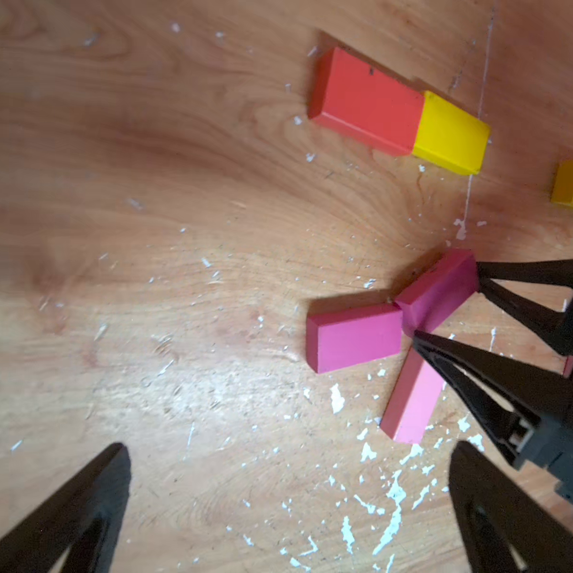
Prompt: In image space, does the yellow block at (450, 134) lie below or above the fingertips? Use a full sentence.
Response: The yellow block at (450, 134) appears above the fingertips in the frame.

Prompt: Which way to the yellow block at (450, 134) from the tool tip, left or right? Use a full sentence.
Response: From the hand's current position, the yellow block at (450, 134) is to the right.

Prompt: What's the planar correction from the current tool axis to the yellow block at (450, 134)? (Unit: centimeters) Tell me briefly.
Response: You'd move 9.3 cm to the right and 7.3 cm up.

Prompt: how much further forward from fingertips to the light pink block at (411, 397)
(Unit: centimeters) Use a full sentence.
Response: Along the gripper's pointing direction, the light pink block at (411, 397) lies ahead of the fingertips by 9.7 cm.

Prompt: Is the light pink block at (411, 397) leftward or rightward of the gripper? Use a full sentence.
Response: Compared with the jaws, the light pink block at (411, 397) is off to the right.

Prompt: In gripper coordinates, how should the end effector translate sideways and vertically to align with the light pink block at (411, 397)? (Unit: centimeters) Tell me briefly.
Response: Shift 8.3 cm to the right and 7.8 cm down.

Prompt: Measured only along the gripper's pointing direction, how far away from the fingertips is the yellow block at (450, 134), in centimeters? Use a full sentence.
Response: Along the gripper's pointing direction, the yellow block at (450, 134) lies ahead of the fingertips by 13.9 cm.

